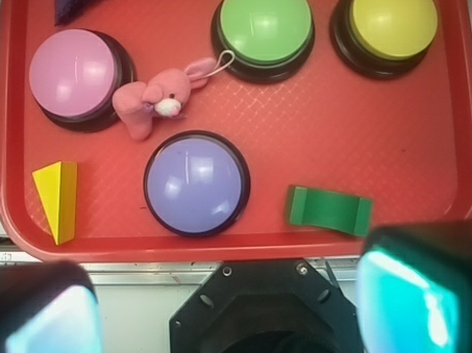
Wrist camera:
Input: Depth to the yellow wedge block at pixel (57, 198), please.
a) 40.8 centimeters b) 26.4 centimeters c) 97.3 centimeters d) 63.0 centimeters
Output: b
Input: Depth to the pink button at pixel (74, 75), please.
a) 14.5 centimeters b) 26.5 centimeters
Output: b
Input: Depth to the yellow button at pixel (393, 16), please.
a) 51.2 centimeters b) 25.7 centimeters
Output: b
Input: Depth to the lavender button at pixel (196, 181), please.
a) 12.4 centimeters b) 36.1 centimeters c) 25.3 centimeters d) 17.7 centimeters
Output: c
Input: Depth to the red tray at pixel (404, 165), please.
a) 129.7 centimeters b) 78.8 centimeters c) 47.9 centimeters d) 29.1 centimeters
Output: d
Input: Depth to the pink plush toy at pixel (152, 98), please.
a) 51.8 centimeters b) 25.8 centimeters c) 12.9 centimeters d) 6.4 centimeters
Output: b
